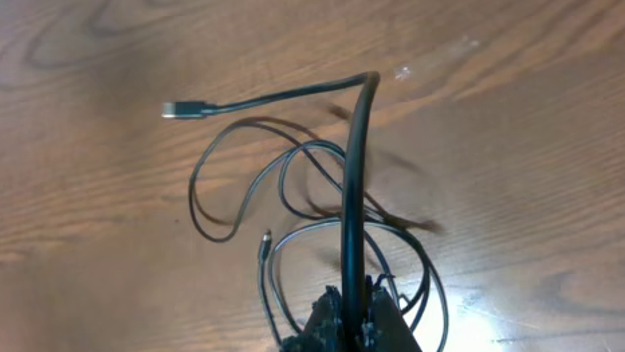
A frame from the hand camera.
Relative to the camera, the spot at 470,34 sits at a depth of 40.1 cm.
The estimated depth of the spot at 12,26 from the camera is 61.5 cm.
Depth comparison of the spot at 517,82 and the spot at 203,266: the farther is the spot at 203,266.
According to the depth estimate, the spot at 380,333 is 7.5 cm from the camera.
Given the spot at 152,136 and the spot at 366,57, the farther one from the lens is the spot at 152,136.
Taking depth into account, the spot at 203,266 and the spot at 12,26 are 43.1 cm apart.
